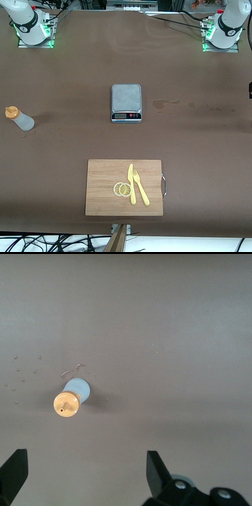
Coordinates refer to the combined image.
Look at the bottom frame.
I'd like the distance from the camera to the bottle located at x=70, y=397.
0.421 m
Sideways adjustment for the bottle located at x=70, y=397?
left 0.052 m
